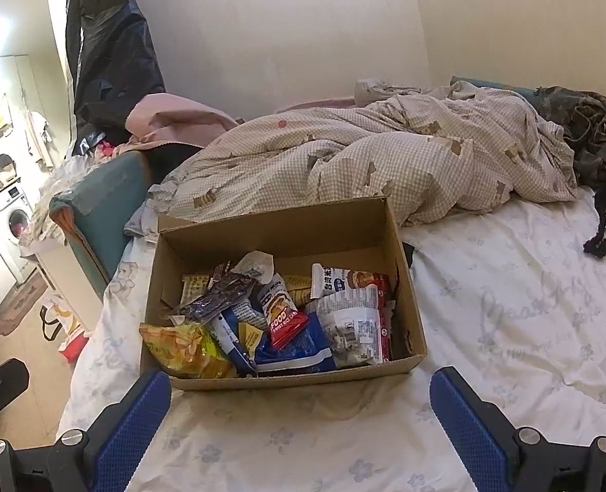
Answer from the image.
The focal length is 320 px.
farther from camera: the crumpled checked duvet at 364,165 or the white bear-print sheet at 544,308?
The crumpled checked duvet is further away.
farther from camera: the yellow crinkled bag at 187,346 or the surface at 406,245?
The surface at 406,245 is further away.
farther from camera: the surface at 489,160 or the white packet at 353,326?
The surface at 489,160 is further away.
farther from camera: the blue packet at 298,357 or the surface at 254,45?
The surface at 254,45 is further away.
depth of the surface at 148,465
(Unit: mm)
252 mm.
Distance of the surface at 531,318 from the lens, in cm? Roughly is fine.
32 cm from the camera.
